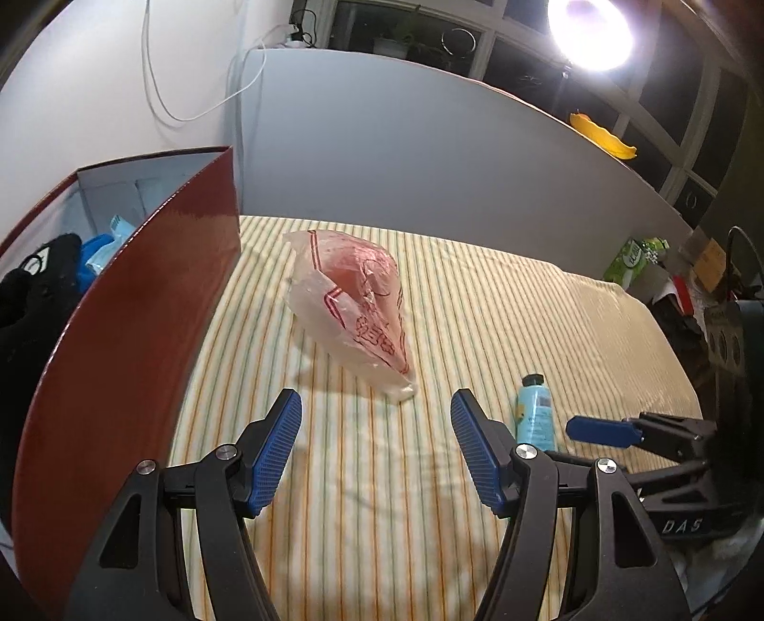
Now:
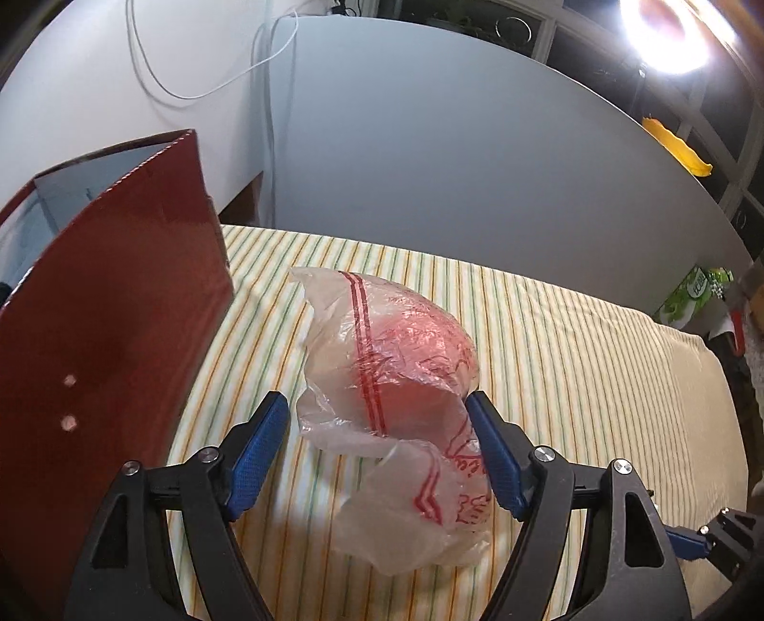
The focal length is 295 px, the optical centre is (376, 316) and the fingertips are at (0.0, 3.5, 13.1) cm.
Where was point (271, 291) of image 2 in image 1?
[265, 249]
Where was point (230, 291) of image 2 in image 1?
[240, 248]
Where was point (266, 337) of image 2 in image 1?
[265, 273]
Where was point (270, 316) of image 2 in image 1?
[266, 263]
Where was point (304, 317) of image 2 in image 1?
[289, 262]
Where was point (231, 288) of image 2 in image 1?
[240, 247]
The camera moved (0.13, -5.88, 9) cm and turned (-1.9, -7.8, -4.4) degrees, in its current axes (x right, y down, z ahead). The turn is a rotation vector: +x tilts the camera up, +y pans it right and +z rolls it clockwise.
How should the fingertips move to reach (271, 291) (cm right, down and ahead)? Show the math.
Same point in image 1: (265, 249)
Lens distortion: too large to triangulate
Estimated depth ≈ 16.3 cm
Right of the camera ≈ -6.1 cm
Down from the camera ≈ -1.5 cm
Offset = (right, down, depth) - fingertips = (-6.1, -1.5, 16.3) - (0.0, 3.5, 13.1) = (-6.1, -5.0, 3.2) cm
If I closed now, would that point be between the fingertips? no
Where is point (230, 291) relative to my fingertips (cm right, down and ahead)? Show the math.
Same point in image 1: (240, 248)
Lens distortion: too large to triangulate
Estimated depth ≈ 14.4 cm
Right of the camera ≈ -7.9 cm
Down from the camera ≈ -1.4 cm
Offset = (right, down, depth) - fingertips = (-7.9, -1.4, 14.4) - (0.0, 3.5, 13.1) = (-7.9, -4.9, 1.3) cm
If I closed now, would that point be between the fingertips? no
